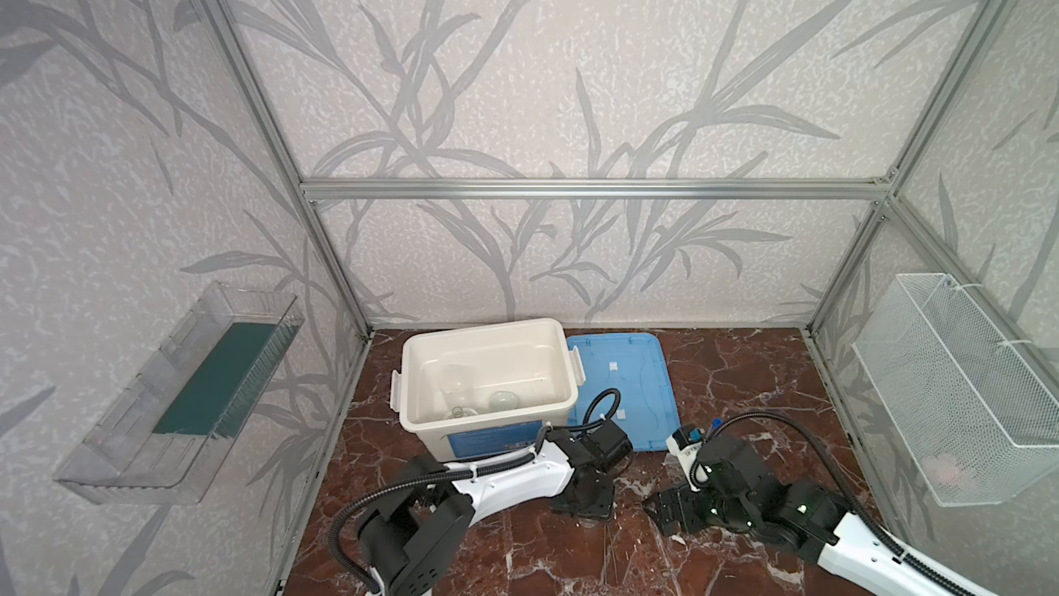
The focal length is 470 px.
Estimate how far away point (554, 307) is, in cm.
122.9
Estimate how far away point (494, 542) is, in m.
0.883
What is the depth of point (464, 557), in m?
0.866
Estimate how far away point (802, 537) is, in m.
0.526
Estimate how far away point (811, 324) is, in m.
1.266
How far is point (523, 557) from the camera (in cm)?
86.4
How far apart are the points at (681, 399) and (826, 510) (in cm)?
56.7
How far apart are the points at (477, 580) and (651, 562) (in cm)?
31.3
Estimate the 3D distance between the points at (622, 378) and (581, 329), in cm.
19.9
